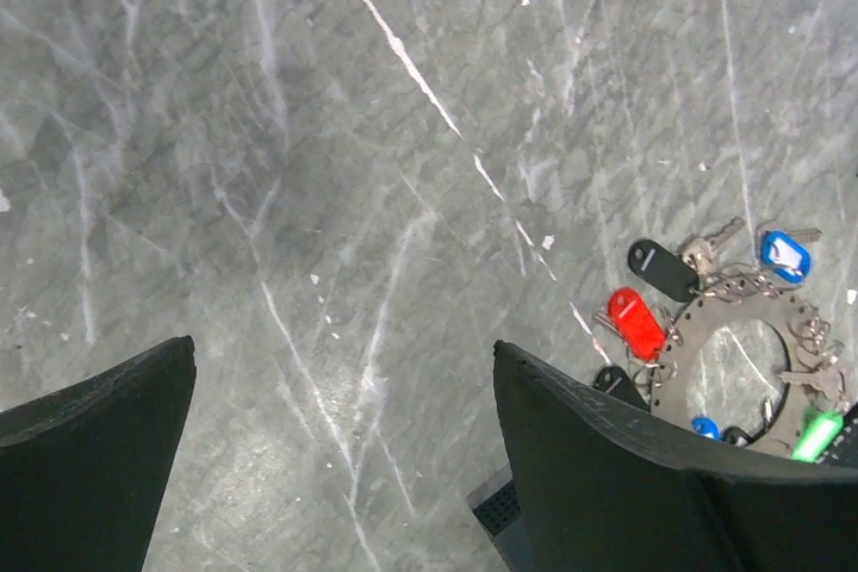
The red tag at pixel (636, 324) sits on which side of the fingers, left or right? Easy: right.
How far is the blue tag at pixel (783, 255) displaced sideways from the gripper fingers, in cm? Close to 27 cm to the right.
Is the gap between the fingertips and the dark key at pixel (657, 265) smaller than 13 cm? Nope
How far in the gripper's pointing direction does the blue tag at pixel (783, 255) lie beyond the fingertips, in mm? The blue tag at pixel (783, 255) is 141 mm ahead.
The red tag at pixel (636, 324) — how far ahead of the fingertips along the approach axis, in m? Still 0.09 m.
